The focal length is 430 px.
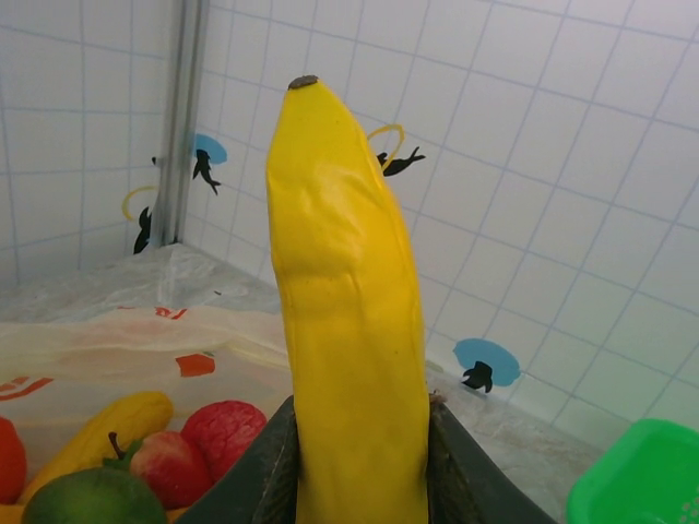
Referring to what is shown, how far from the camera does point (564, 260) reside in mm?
508

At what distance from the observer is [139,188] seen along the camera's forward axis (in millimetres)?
686

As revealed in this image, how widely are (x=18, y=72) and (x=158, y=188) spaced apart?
263 millimetres

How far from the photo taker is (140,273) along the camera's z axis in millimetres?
612

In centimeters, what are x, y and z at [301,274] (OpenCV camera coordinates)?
(-0.9, 0.2, 7.6)

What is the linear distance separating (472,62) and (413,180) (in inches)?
6.10

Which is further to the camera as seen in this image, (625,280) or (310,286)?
(625,280)

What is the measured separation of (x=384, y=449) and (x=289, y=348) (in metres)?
0.03

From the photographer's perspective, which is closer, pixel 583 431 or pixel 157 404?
pixel 157 404

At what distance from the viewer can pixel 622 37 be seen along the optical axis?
43.1 centimetres

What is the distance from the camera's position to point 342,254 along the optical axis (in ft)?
0.24

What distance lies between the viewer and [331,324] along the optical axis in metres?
0.07

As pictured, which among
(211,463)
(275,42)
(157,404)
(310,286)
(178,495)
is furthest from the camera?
(275,42)

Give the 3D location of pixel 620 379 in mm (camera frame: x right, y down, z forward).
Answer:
(323, 141, 512)

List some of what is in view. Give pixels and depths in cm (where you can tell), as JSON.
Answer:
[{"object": "banana", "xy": [344, 274], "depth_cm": 7.4}, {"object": "bag", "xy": [132, 349]}]

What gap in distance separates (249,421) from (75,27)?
1.685ft

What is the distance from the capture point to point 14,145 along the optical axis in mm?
505

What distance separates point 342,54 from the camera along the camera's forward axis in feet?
1.84
